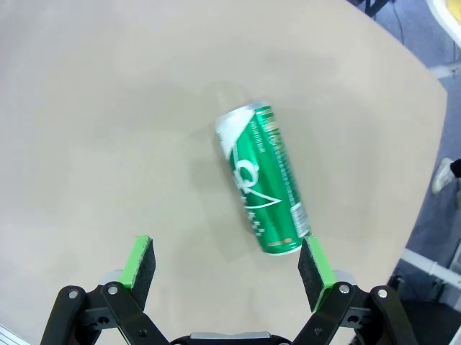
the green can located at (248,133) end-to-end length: 13.1 cm
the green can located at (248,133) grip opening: 4.6 cm
